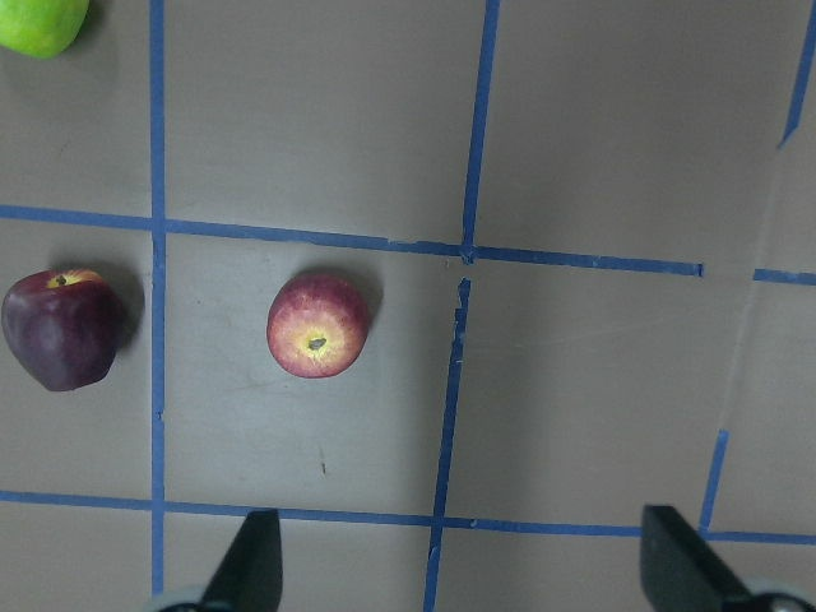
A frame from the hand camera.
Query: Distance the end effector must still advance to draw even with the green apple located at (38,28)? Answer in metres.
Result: 0.232 m
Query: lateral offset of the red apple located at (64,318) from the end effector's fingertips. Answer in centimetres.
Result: left by 25.2 cm
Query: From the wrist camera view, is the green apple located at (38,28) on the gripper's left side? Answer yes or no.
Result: yes
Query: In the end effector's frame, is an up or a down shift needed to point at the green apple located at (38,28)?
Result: up
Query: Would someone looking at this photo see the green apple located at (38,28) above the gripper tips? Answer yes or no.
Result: yes
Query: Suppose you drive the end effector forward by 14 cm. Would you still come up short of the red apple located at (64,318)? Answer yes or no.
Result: yes
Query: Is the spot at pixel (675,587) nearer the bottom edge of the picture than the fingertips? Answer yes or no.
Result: yes
